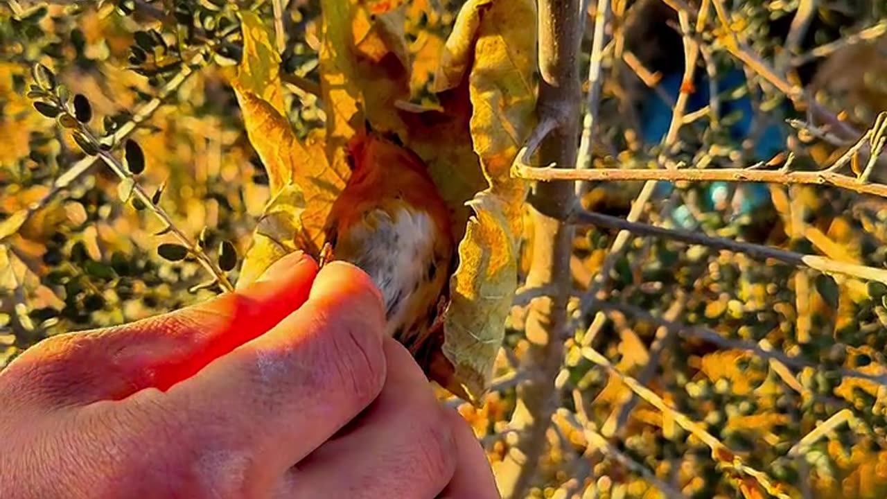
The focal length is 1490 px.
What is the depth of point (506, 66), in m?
0.336
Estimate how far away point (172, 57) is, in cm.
38.2
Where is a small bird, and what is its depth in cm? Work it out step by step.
Position in the image: (396, 236)
Endpoints: (367, 126), (426, 369)
Size in the image = √((426 − 367)² + (369 − 126)²) = 250 px
Actual size ≈ 5.9 cm
Depth = focal length × actual size ÷ size in the image = 1490 × 5.9 ÷ 250 = 35.2 cm
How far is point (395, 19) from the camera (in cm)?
35.4
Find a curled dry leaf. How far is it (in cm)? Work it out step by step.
Position in the image: (279, 158)
Endpoints: (253, 14), (295, 249)
Size in the image = √((295 − 253)² + (249 − 14)²) = 239 px
Actual size ≈ 5.6 cm
Depth = focal length × actual size ÷ size in the image = 1490 × 5.6 ÷ 239 = 34.9 cm
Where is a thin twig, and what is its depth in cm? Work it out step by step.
Position in the image: (162, 215)
Endpoints: (81, 129), (231, 290)
Size in the image = √((231 − 81)² + (290 − 129)²) = 220 px
Actual size ≈ 5.1 cm
Depth = focal length × actual size ÷ size in the image = 1490 × 5.1 ÷ 220 = 34.5 cm
